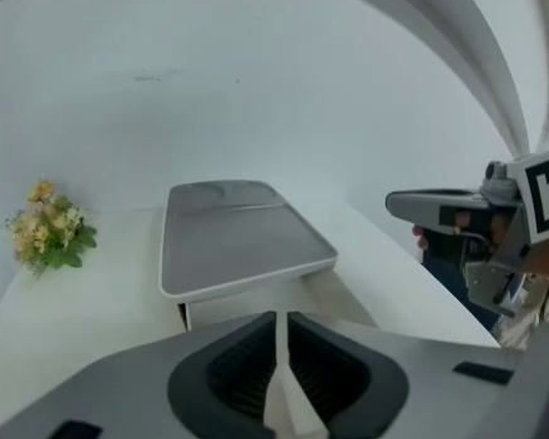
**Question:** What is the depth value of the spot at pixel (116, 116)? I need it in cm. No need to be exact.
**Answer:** 28 centimeters.

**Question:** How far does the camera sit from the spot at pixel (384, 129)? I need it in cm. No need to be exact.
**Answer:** 50 centimeters.

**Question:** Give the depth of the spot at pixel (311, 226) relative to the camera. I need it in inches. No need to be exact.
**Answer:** 11 inches.

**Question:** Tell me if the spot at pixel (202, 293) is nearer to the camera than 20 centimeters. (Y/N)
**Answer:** Y.

